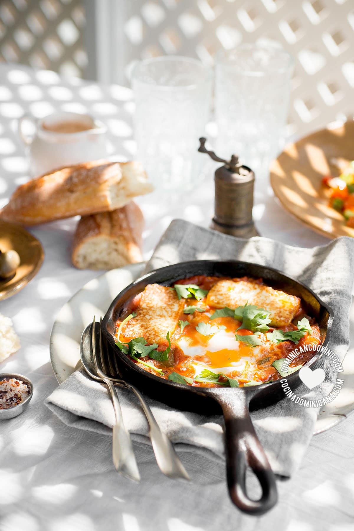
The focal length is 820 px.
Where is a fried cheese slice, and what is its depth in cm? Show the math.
Position in the image: (255, 297)
Edges: (211, 290), (298, 309)
Span in the image = sqrt((298 - 211)^2 + (309 - 290)^2) = 89 px
Real span ≈ 7.3 cm
Depth = focal length * real span / span in the image = 820 * 7.3 / 89 = 67.3 cm
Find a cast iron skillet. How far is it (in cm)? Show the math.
Position in the image: (223, 396)
Edges: (189, 262), (263, 511)
Span in the image = sqrt((263 - 189)^2 + (511 - 262)^2) = 260 px
Real span ≈ 18.3 cm
Depth = focal length * real span / span in the image = 820 * 18.3 / 260 = 57.7 cm
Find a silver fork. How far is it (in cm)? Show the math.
Position in the image: (155, 430)
Edges: (101, 318), (182, 478)
Span in the image = sqrt((182 - 101)^2 + (478 - 318)^2) = 179 px
Real span ≈ 12.1 cm
Depth = focal length * real span / span in the image = 820 * 12.1 / 179 = 55.4 cm
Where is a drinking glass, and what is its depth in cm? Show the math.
Position in the image: (171, 118)
Edges: (171, 57), (171, 189)
Span in the image = 189 - 57 = 132 px
Real span ≈ 14.9 cm
Depth = focal length * real span / span in the image = 820 * 14.9 / 132 = 92.6 cm
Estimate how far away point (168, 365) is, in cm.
62.7
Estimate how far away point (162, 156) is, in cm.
92.9
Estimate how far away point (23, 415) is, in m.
0.617
